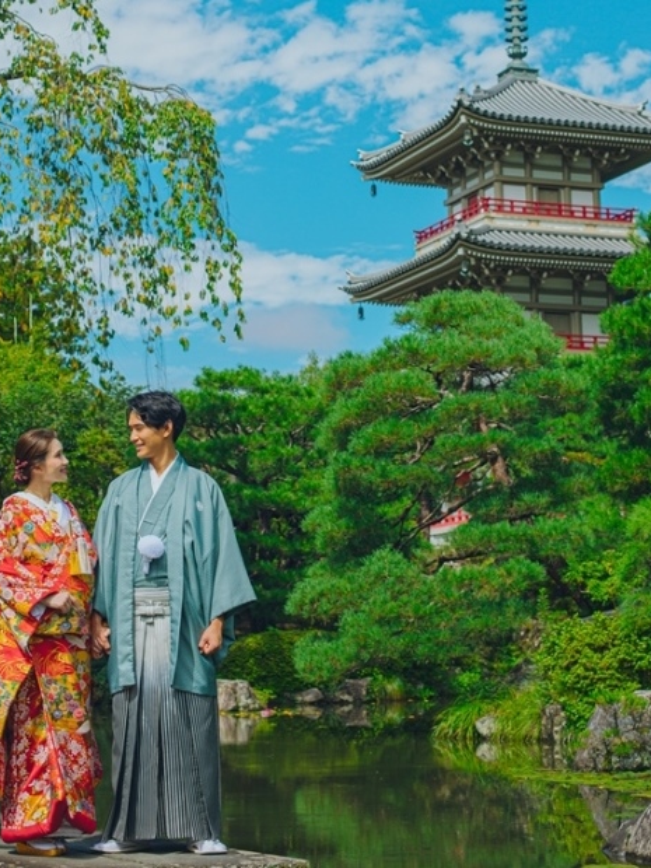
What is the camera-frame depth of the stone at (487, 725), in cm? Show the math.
Opposite edges: (485, 714), (485, 741)
True size across the line of sight: about 24.5 cm
Size in the image = 741 - 714 = 27 px
Focal length: about 1390 px
Depth = focal length * true size / size in the image = 1390 * 24.5 / 27 = 1261.3 cm
